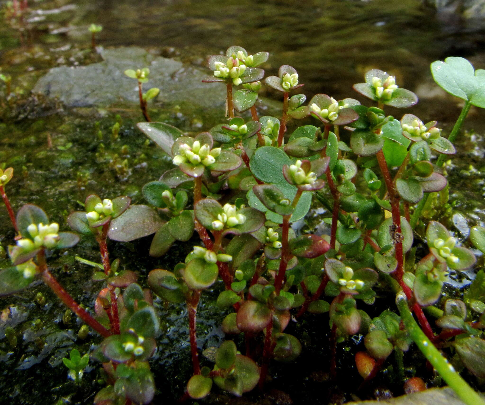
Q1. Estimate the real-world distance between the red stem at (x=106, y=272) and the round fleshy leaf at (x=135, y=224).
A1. They're about 0.012 m apart.

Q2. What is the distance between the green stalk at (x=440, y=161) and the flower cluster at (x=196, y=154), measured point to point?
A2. I get 0.058 m.

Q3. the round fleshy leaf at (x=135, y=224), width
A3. Just about 0.006 m.

